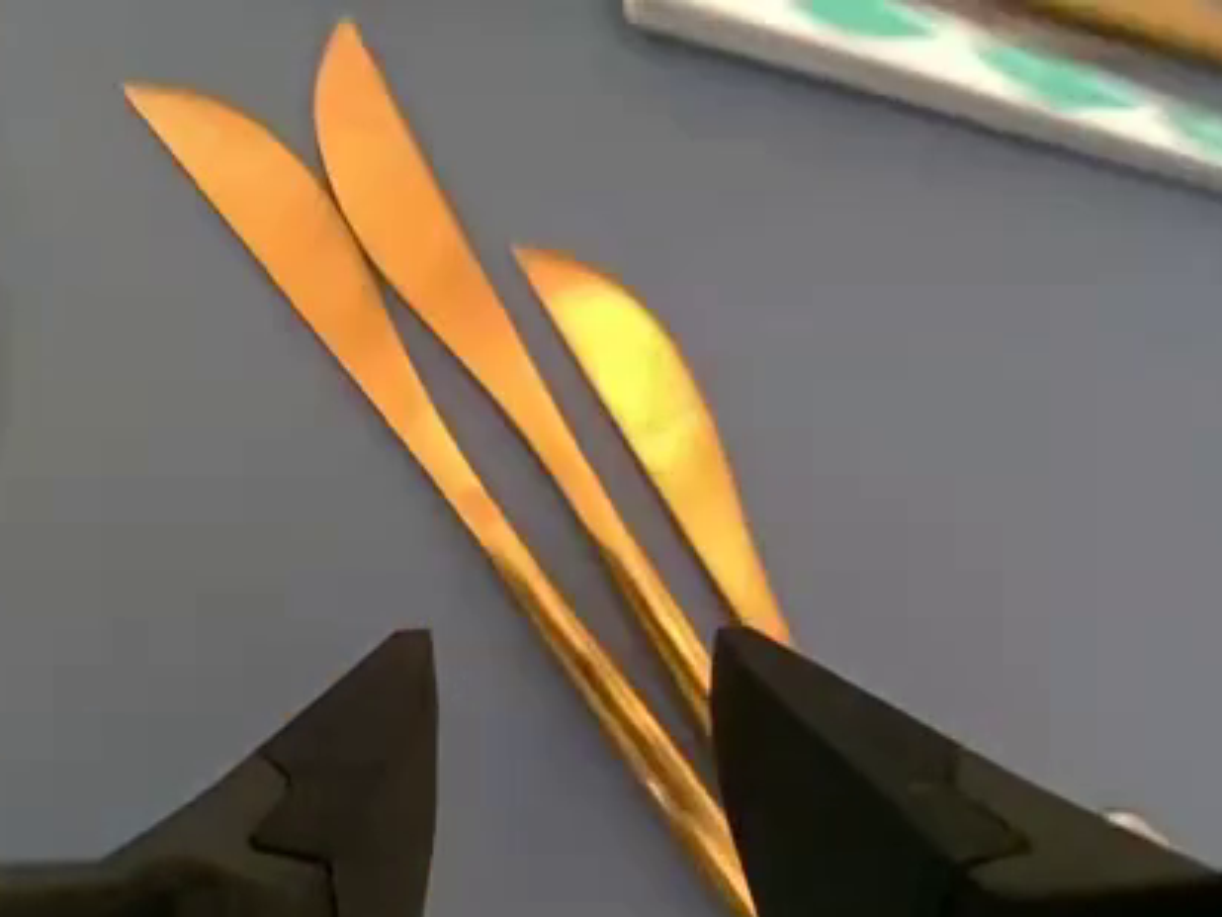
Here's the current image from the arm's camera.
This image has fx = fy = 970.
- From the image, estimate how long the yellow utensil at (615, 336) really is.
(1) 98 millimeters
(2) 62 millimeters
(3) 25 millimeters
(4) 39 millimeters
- 2
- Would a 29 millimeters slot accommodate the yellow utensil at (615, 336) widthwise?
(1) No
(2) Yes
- 2
